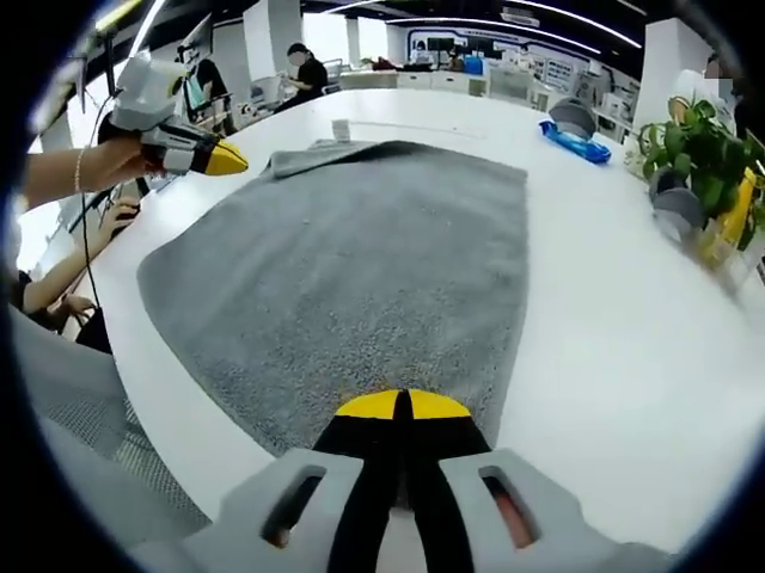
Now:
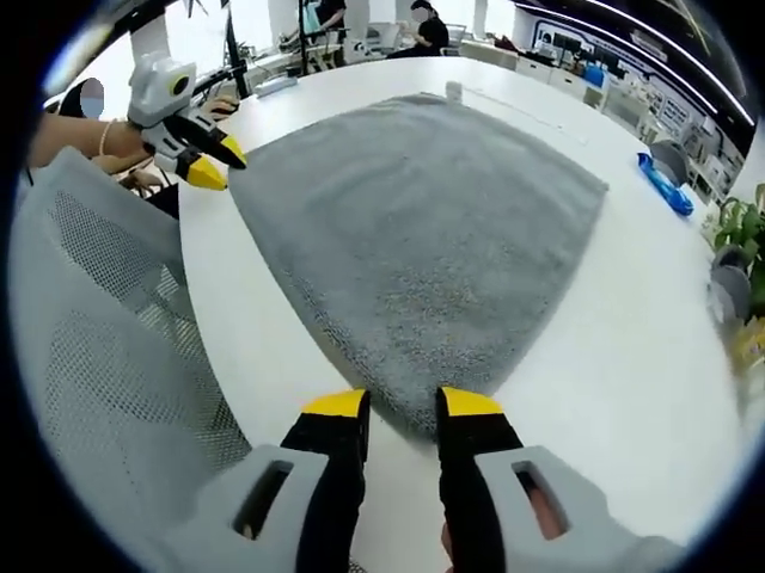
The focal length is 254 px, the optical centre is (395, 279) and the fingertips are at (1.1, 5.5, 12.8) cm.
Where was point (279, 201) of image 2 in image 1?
[193, 312]
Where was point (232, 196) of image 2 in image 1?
[150, 318]
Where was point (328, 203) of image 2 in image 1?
[238, 303]
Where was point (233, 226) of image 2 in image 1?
[160, 351]
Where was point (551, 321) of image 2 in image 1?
[520, 343]
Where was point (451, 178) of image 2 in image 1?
[360, 229]
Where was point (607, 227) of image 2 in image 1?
[540, 213]
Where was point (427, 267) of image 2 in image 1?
[366, 348]
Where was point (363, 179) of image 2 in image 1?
[268, 264]
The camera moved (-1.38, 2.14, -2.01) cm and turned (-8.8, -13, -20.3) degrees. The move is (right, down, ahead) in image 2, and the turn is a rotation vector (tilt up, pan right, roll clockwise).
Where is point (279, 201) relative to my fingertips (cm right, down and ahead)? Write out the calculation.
Match in image 1: (193, 312)
Lens distortion: too large to triangulate
Depth by eye ≈ 20.2 cm
Right of the camera ≈ -10.4 cm
Down from the camera ≈ -7.0 cm
From the fingertips = (right, down, depth) − fingertips = (-10.4, -7.0, 20.2) − (1.1, 5.5, 12.8) = (-11.5, -12.5, 7.4) cm
Between the fingers? no
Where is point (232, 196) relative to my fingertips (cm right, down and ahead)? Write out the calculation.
Match in image 1: (150, 318)
Lens distortion: too large to triangulate
Depth by eye ≈ 21.8 cm
Right of the camera ≈ -17.3 cm
Down from the camera ≈ -8.8 cm
From the fingertips = (right, down, depth) − fingertips = (-17.3, -8.8, 21.8) − (1.1, 5.5, 12.8) = (-18.4, -14.3, 9.0) cm
Between the fingers? no
